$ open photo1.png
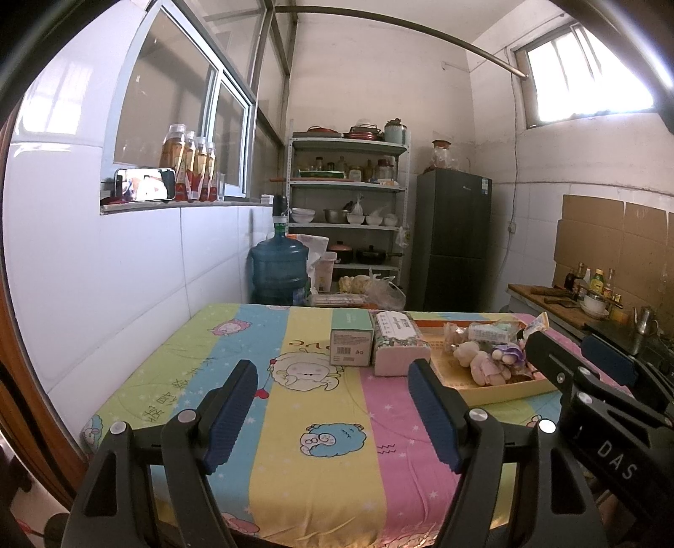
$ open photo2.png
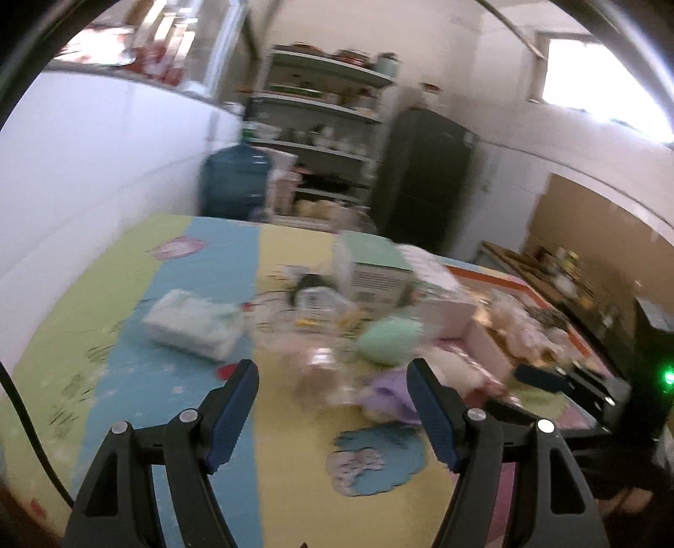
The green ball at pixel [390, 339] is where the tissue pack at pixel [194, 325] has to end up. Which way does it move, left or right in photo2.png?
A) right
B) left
A) right

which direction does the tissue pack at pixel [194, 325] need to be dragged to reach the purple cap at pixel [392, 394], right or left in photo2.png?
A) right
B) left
A) right

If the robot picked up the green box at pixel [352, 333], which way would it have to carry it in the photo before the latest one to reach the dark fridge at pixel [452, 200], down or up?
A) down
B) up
B) up

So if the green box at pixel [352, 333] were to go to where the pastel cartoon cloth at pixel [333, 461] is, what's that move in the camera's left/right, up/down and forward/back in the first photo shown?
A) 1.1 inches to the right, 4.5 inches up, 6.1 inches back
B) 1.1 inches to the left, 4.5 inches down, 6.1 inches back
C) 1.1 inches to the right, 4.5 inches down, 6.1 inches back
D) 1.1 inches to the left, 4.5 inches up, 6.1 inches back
B) 1.1 inches to the left, 4.5 inches down, 6.1 inches back

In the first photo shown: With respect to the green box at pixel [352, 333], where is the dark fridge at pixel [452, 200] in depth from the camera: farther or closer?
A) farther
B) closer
A) farther

